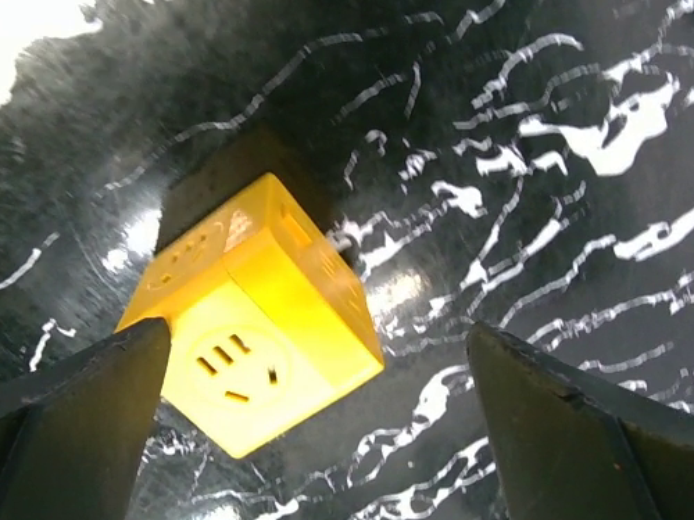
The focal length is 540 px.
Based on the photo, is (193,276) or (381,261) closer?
(193,276)

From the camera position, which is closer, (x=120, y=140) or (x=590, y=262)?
(x=120, y=140)

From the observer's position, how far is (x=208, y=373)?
158mm

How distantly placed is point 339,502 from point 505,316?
13.6 centimetres

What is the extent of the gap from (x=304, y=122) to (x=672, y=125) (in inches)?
5.47

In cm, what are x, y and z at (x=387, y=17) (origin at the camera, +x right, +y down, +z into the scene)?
(1.3, -7.8, 17.5)

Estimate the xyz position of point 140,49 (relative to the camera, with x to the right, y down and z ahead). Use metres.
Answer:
(-0.065, -0.067, 0.168)

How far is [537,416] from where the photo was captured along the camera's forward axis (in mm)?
103

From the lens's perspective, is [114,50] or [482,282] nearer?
[114,50]

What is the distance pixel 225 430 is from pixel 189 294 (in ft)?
0.162

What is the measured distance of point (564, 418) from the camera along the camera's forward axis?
0.306ft

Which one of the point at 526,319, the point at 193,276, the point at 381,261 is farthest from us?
the point at 526,319

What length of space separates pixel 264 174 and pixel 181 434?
0.133 metres

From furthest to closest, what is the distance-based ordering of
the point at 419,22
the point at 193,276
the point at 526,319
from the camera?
the point at 526,319 > the point at 419,22 > the point at 193,276

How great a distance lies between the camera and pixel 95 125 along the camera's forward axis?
177 millimetres

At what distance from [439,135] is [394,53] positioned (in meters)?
0.033

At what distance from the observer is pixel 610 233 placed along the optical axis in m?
0.228

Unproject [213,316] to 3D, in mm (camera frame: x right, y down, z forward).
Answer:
(-37, 16, 150)

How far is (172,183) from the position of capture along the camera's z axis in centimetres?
19.0

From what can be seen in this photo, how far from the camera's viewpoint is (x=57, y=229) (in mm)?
192

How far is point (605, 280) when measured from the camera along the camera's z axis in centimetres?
24.0

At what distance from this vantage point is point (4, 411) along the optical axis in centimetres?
7.9

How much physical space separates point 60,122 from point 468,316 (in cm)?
17.6
